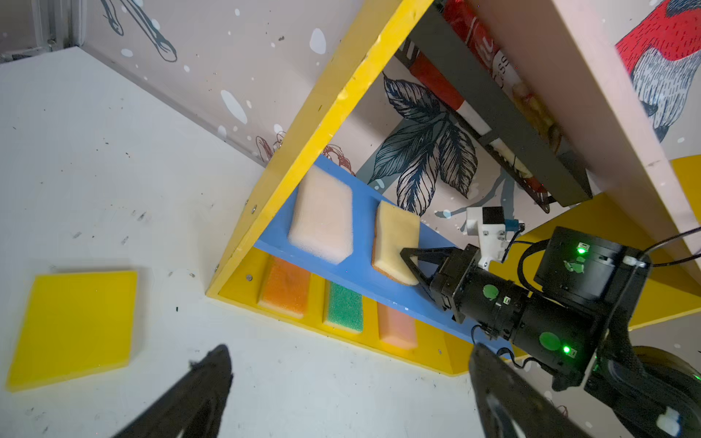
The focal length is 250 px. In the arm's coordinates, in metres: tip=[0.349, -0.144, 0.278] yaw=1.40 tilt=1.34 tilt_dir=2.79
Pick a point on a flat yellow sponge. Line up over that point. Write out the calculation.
Flat yellow sponge: pixel (76, 326)
Going straight down, the gripper lands: below the image
Offset right in the image: about -0.119 m
Offset up in the image: about 0.067 m
Image right, in the arm's axes = (cos(yaw), sin(yaw)) = (cos(1.40), sin(1.40)) = (0.170, 0.985)
Image up, in the arm's axes = (-sin(yaw), cos(yaw)) = (-0.985, 0.170)
Move = offset right * image right + offset up * image up = -0.119 * (0.170, 0.985) + 0.067 * (-0.985, 0.170) = (-0.086, -0.106) m
Goal = tip + move = (0.349, -0.144) + (-0.086, -0.106) = (0.263, -0.250) m
Length of the move = sqrt((-0.086)^2 + (-0.106)^2) = 0.136 m
Lined up already (within 0.02 m)? 0.136 >= 0.02, so no
